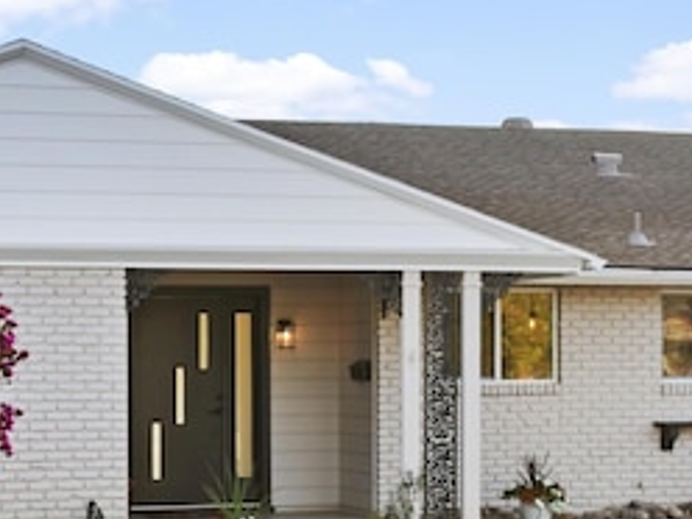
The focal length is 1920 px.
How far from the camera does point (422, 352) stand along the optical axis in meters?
16.6

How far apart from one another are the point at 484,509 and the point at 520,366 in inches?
60.1

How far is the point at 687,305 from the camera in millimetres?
19602

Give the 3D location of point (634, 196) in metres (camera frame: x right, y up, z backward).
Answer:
(3.17, 0.68, -21.23)

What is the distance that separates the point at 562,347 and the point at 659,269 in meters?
1.24

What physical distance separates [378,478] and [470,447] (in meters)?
1.60

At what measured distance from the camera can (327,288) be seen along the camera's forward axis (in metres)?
19.1

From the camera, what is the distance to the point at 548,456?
61.8ft

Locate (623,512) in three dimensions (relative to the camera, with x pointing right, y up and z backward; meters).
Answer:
(2.72, -2.48, -18.75)

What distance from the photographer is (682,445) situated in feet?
63.2

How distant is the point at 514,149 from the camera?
22967 millimetres

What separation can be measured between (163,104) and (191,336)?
157 inches

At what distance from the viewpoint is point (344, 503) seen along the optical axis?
19.0 metres

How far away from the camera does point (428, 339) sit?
17.1 m

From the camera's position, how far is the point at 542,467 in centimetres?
1877

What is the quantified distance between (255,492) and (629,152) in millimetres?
7123

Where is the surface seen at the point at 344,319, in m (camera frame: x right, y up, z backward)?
(-0.01, -0.59, -18.91)
